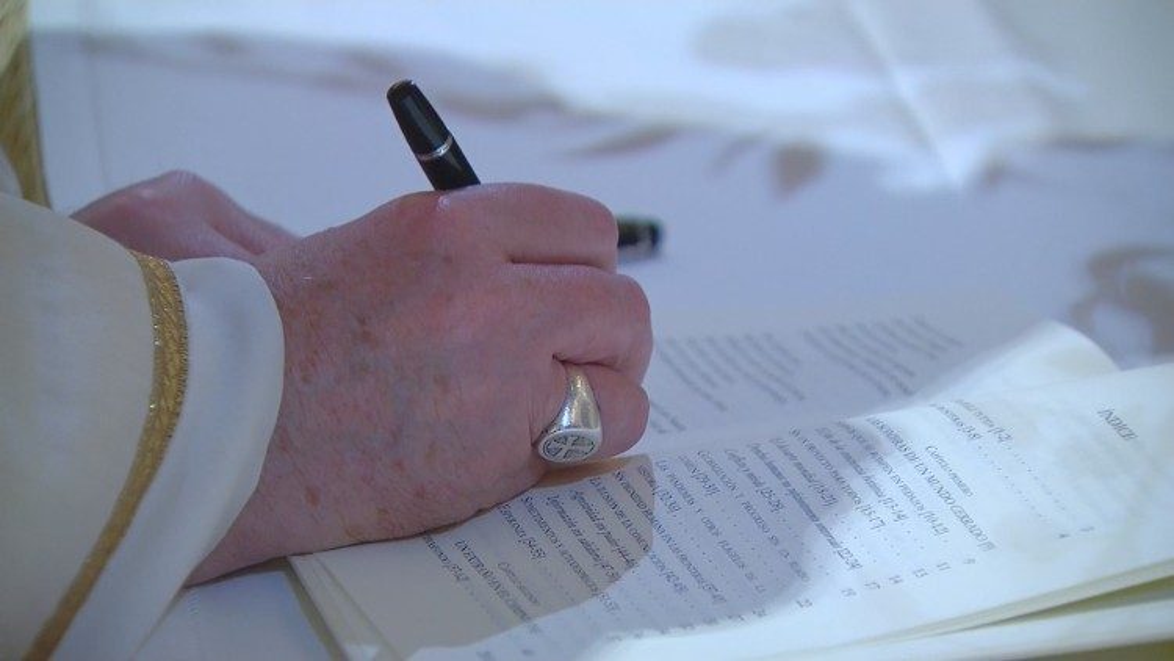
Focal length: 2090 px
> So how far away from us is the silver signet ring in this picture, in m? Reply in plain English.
The depth is 0.549 m.
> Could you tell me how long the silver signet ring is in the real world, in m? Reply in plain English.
It measures roughly 0.024 m.
